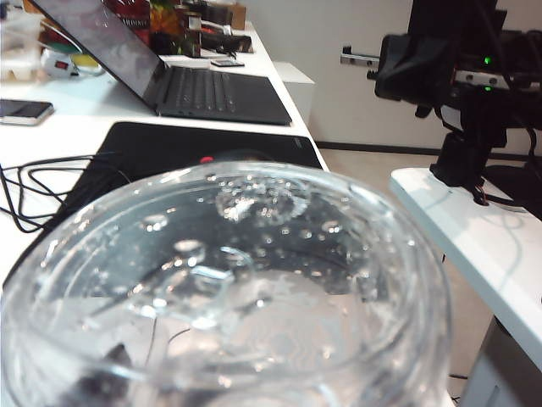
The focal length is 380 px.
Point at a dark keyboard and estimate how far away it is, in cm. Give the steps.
Location: (206, 89)
Edges: (172, 87), (233, 92)
Apparent span = sqrt((233 - 172)^2 + (92 - 87)^2) = 61 px
True span: about 11.1 cm
Depth = focal length * true span / apparent span = 380 * 11.1 / 61 = 69.1 cm
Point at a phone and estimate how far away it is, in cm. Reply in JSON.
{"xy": [15, 112], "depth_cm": 51.4}
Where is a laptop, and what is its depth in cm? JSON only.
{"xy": [174, 91], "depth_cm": 68.1}
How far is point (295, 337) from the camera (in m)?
0.240
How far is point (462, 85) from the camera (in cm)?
40.2
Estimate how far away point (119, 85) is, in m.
0.710
